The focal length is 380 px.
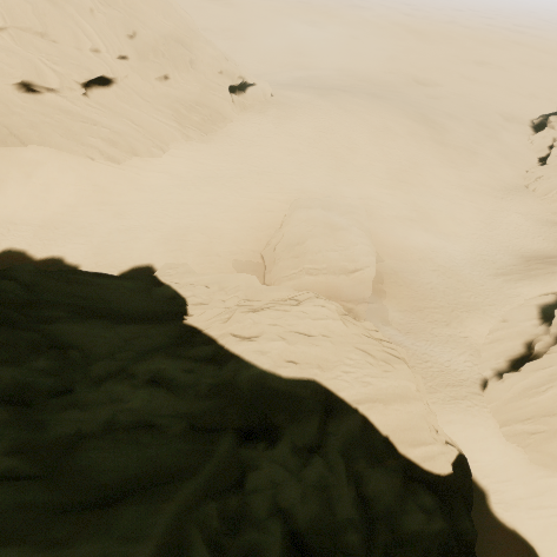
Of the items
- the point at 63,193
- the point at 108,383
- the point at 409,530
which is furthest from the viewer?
the point at 63,193

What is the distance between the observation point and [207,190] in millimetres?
34452

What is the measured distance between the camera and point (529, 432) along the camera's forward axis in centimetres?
2156

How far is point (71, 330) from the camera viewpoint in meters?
14.6

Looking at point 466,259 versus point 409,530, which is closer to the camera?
point 409,530

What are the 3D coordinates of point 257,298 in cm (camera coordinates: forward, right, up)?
(1837, -95, -97)

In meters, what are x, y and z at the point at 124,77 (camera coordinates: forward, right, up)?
(36.13, -14.04, 18.57)

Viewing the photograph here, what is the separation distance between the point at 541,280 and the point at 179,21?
42672 mm

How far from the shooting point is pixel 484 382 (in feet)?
81.1

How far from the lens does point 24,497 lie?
31.4 ft

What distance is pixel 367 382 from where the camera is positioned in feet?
42.5

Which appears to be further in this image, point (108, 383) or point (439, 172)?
point (439, 172)

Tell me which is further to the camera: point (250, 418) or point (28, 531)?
point (250, 418)

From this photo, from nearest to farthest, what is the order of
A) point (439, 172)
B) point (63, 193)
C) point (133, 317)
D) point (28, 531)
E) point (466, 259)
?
point (28, 531) < point (133, 317) < point (63, 193) < point (466, 259) < point (439, 172)

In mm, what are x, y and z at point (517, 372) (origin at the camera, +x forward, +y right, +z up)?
(23347, 15637, -6144)

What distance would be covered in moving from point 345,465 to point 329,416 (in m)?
1.59

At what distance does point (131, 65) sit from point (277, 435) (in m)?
37.4

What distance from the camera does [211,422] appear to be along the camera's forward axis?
12.0 metres

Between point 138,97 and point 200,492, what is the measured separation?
36.8 m

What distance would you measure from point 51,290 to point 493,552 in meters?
25.7

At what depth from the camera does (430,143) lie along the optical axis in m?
47.5

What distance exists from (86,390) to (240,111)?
37.9 meters

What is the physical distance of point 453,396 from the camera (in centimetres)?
2403
